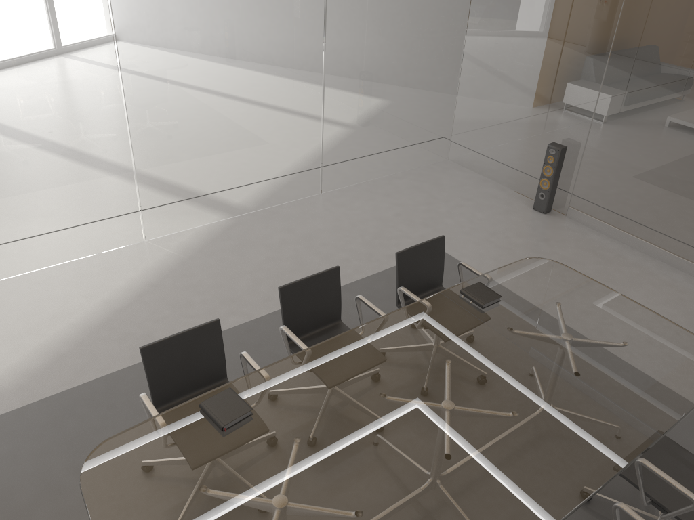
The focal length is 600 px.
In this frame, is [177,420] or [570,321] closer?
[177,420]

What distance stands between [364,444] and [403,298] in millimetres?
1351

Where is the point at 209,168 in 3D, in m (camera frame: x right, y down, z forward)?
(-1.23, -0.82, 5.36)

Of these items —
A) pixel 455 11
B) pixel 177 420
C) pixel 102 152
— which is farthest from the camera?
pixel 455 11

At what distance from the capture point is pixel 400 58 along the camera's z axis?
6112 mm

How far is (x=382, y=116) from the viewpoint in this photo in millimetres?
6324

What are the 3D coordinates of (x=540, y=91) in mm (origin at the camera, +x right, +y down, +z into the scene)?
(1915, -1673, 5948)

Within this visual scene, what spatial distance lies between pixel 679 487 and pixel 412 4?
4890mm

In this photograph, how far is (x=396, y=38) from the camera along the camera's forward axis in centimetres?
597

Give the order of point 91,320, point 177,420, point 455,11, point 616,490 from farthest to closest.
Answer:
1. point 455,11
2. point 91,320
3. point 616,490
4. point 177,420

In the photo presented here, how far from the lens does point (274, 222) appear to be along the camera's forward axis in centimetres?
571

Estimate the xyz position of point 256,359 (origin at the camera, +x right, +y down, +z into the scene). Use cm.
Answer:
(-61, 67, 404)

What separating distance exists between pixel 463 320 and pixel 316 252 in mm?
2184

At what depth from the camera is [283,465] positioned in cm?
243

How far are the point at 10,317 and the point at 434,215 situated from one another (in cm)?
378

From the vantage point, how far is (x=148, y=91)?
15.5ft

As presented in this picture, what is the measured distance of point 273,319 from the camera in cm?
442

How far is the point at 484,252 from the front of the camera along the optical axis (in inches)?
213

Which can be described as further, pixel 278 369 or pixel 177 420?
pixel 278 369

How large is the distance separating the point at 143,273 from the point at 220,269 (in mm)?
614

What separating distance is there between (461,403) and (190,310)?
242 cm

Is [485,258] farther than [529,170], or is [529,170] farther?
[529,170]

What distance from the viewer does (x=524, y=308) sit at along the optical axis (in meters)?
3.45
